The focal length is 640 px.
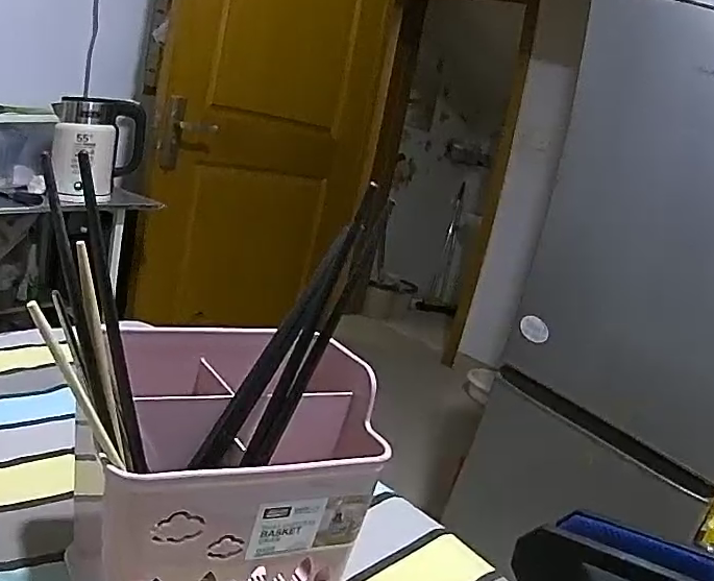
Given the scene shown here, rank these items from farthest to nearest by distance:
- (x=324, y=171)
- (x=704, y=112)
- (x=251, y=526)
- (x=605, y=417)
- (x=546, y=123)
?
(x=546, y=123), (x=324, y=171), (x=605, y=417), (x=704, y=112), (x=251, y=526)

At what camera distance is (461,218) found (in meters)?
4.231

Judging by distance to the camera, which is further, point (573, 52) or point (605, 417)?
point (573, 52)

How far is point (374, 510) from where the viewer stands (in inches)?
17.64

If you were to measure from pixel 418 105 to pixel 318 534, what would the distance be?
3.685m

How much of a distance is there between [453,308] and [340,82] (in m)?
2.364

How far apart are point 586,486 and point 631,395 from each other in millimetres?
188

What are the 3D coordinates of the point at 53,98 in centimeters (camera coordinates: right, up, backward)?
(-80.5, 57.9, -160.9)

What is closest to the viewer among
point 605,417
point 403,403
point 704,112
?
point 704,112

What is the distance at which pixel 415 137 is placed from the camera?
12.537ft

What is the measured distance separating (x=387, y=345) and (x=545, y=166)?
1.213m

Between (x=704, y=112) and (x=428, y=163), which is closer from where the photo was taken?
(x=704, y=112)

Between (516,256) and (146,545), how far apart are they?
9.711ft

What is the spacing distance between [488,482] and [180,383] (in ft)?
3.368

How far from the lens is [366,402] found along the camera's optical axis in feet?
1.123

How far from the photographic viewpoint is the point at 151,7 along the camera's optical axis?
1.755 m

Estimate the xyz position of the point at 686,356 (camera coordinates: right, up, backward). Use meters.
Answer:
(0.568, -0.078, -0.991)

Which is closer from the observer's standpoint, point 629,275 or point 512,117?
point 629,275

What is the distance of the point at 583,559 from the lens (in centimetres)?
14.4

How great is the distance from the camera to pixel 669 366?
3.309 ft

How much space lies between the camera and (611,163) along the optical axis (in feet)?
3.511

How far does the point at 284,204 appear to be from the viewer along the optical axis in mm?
1938

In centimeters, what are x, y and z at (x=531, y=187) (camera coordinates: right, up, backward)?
(83.9, 51.2, -297.4)
